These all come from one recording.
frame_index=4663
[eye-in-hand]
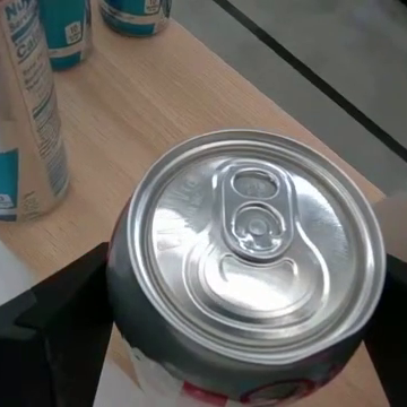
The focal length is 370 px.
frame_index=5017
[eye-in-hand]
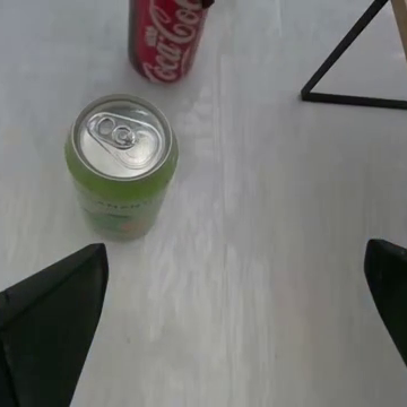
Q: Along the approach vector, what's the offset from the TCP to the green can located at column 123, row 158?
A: 10.6 cm
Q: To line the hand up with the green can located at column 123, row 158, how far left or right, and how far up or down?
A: left by 5.5 cm, up by 0.7 cm
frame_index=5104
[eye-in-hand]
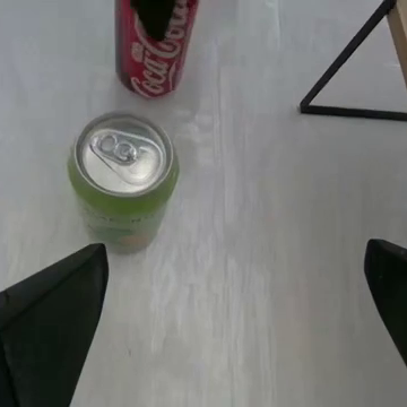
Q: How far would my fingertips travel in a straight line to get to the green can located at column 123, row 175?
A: 12.0 cm
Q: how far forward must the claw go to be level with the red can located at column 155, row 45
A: 22.2 cm
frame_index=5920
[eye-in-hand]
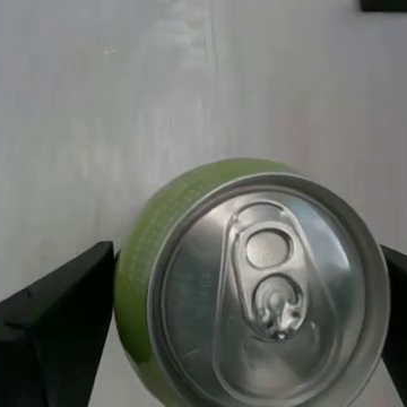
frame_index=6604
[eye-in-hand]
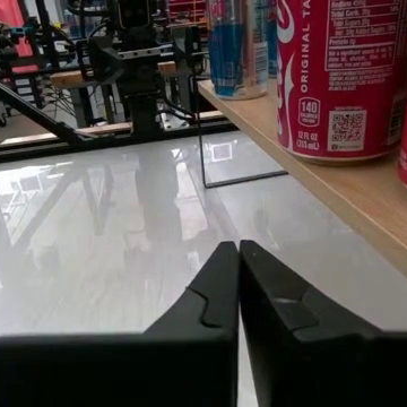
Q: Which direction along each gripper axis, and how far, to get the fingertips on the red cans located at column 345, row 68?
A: right by 5.8 cm, up by 5.5 cm, forward by 9.1 cm
